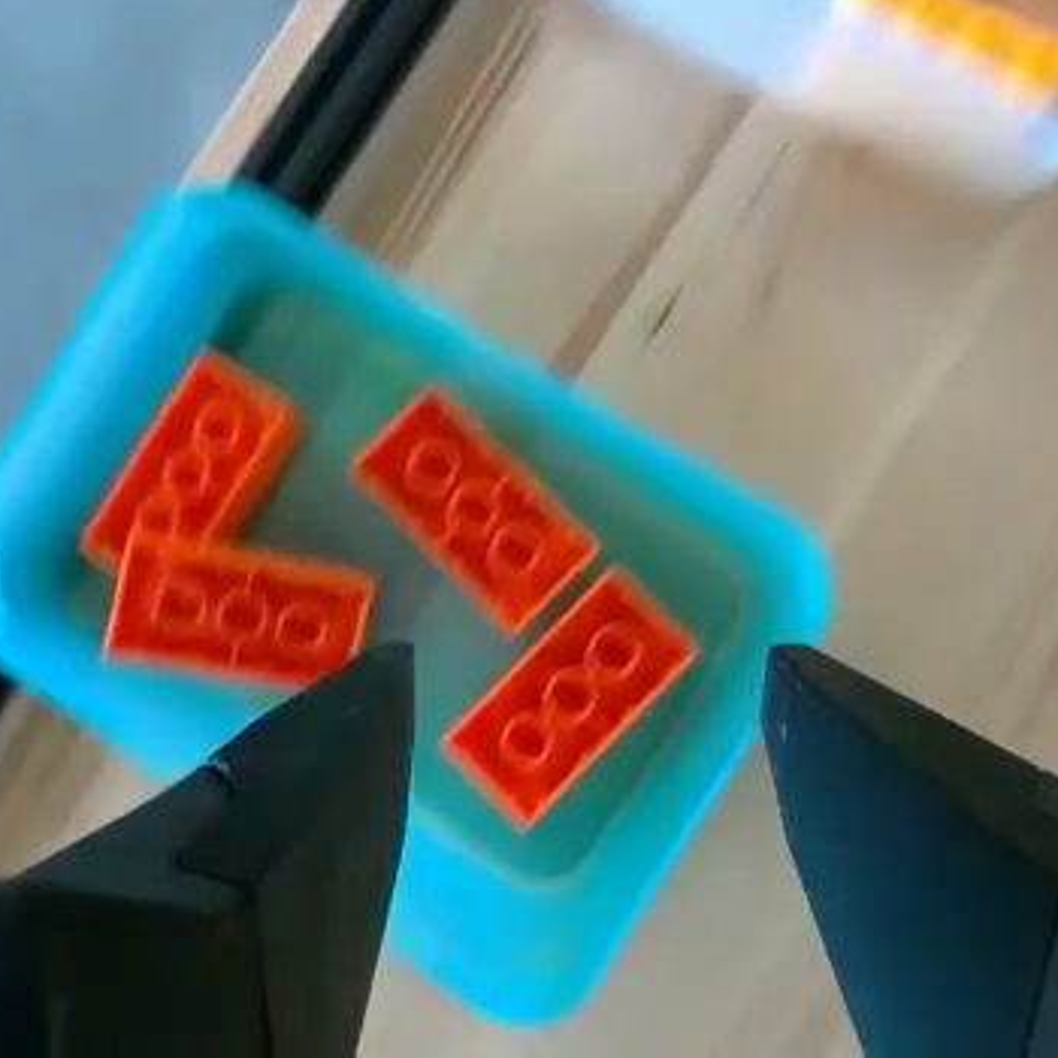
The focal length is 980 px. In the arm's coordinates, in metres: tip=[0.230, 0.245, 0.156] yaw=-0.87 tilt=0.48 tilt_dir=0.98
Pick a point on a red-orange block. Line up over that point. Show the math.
Red-orange block: at (609, 660)
Going straight down, the gripper lands at: (641, 658)
Offset right in the picture ≈ -0.008 m
Offset up in the picture ≈ -0.001 m
Picture right, in the arm's axes = (cos(yaw), sin(yaw)) = (cos(-0.87), sin(-0.87)) = (0.645, -0.764)
Picture up, in the arm's axes = (-sin(yaw), cos(yaw)) = (0.764, 0.645)
Move = offset right × picture right + offset up × picture up = -0.008 × (0.645, -0.764) + (-0.001) × (0.764, 0.645) = (-0.006, 0.005) m
Target = tip + move = (0.230, 0.245) + (-0.006, 0.005) = (0.224, 0.250) m
Length of the move = √((-0.006)² + 0.005²) = 0.008 m
Lined up before the move (within 0.02 m)? 0.008 < 0.02, so yes
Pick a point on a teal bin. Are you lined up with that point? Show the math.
Teal bin: at (515, 911)
Going straight down, the gripper lands at: (641, 658)
Offset right in the picture ≈ -0.037 m
Offset up in the picture ≈ -0.071 m
Picture right, in the arm's axes = (cos(yaw), sin(yaw)) = (cos(-0.87), sin(-0.87)) = (0.645, -0.764)
Picture up, in the arm's axes = (-sin(yaw), cos(yaw)) = (0.764, 0.645)
Move = offset right × picture right + offset up × picture up = -0.037 × (0.645, -0.764) + (-0.071) × (0.764, 0.645) = (-0.078, -0.018) m
Target = tip + move = (0.230, 0.245) + (-0.078, -0.018) = (0.152, 0.227) m
Length of the move = √((-0.078)² + (-0.018)²) = 0.080 m
Lined up (within 0.02 m)? 0.080 ≥ 0.02, so no
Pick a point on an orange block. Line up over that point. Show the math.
Orange block: at (219, 442)
Going straight down, the gripper lands at: (641, 658)
Offset right in the picture ≈ -0.117 m
Offset up in the picture ≈ 0.060 m
Picture right, in the arm's axes = (cos(yaw), sin(yaw)) = (cos(-0.87), sin(-0.87)) = (0.645, -0.764)
Picture up, in the arm's axes = (-sin(yaw), cos(yaw)) = (0.764, 0.645)
Move = offset right × picture right + offset up × picture up = -0.117 × (0.645, -0.764) + 0.060 × (0.764, 0.645) = (-0.030, 0.128) m
Target = tip + move = (0.230, 0.245) + (-0.030, 0.128) = (0.200, 0.373) m
Length of the move = √((-0.030)² + 0.128²) = 0.131 m
Lined up before the move (within 0.02 m)? 0.131 ≥ 0.02, so no
